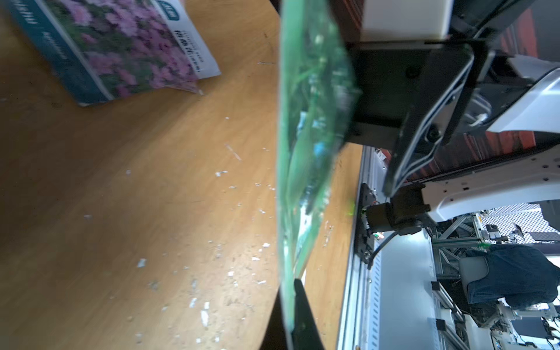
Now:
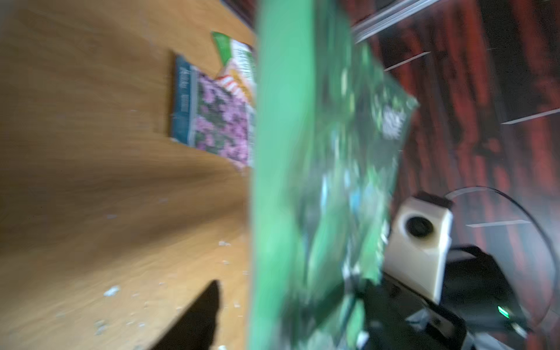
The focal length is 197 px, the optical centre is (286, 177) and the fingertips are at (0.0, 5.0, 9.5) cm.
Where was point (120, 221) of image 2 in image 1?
[100, 215]
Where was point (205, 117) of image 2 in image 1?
[99, 49]
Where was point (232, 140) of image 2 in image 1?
[158, 58]
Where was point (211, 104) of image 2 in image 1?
[92, 24]
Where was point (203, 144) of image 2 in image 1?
[125, 87]
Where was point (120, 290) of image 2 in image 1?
[148, 259]
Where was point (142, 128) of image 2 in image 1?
[38, 112]
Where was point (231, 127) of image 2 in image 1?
[144, 41]
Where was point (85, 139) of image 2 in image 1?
out of view
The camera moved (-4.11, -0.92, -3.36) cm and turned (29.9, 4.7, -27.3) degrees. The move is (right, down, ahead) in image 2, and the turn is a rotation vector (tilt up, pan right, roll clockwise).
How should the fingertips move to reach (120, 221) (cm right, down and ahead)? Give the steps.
Same point in image 1: (100, 215)
Lens distortion: small
With the camera's turn undone = (100, 215) rotated by (-29.9, -4.7, 27.3) degrees = (16, 219)
Parallax in x = 16 − 120 = -104 px
Pixels from centre = 16 − 286 = -270 px
Depth = (focal length × move right − pixels from centre × move ahead) ÷ parallax = (197 × (-4.11) − (-270) × (-3.36)) ÷ (-104) = (-809.67 − 907.2) ÷ (-104) = -1716.87 ÷ (-104) = 16.5 cm
Right of the camera ≈ -14.1 cm
Down from the camera ≈ 3.5 cm
Offset = (right, down, depth) − fingertips = (-14.1, 3.5, 16.5) − (0.0, 5.0, 9.5) = (-14.1, -1.5, 7.0) cm
Would the fingertips close on that exact spot? no
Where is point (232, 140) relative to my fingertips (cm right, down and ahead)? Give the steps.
Same point in image 1: (158, 58)
Lens distortion: small, but non-square pixels can throw off triangulation
Depth by eye ≈ 31.0 cm
Right of the camera ≈ -8.6 cm
Down from the camera ≈ -5.5 cm
Offset = (right, down, depth) − fingertips = (-8.6, -5.5, 31.0) − (0.0, 5.0, 9.5) = (-8.6, -10.5, 21.5) cm
Would the fingertips close on that exact spot? no
